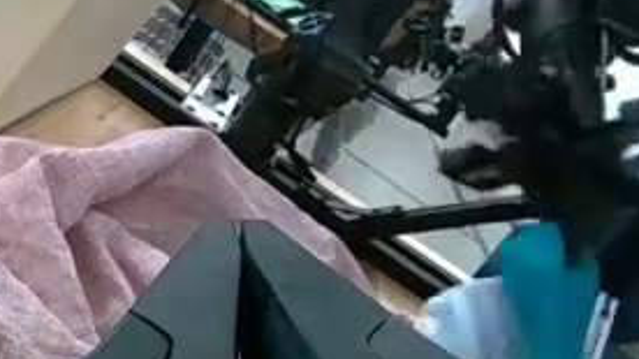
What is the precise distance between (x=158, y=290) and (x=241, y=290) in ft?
0.036

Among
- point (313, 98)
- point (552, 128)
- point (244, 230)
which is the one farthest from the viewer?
point (313, 98)

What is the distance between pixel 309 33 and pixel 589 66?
0.277 meters

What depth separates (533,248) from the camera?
0.539 meters

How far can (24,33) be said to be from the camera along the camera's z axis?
0.448 m

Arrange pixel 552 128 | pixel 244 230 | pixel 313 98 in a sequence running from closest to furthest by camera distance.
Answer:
pixel 244 230 → pixel 552 128 → pixel 313 98

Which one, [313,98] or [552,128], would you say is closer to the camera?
[552,128]

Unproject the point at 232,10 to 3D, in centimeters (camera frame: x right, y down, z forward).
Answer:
(-21.3, -41.0, 179.8)

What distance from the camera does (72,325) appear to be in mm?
287

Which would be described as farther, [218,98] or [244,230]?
[218,98]

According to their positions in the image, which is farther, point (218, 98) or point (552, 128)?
point (218, 98)

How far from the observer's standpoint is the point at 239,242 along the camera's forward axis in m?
0.096

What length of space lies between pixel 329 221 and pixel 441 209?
0.111 meters

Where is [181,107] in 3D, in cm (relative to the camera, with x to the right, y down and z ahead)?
(-14.7, -7.6, 78.3)

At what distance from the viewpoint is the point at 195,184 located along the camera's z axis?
41.4cm

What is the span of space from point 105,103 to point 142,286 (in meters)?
0.418

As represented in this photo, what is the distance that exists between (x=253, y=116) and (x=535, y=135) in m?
0.320

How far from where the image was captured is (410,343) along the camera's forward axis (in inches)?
2.85

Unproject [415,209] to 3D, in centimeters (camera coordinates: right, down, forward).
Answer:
(9.4, 3.0, 80.6)

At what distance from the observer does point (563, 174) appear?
1.775 ft

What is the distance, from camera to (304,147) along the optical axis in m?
0.820

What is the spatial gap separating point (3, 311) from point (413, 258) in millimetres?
653

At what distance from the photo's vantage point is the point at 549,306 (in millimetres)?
528
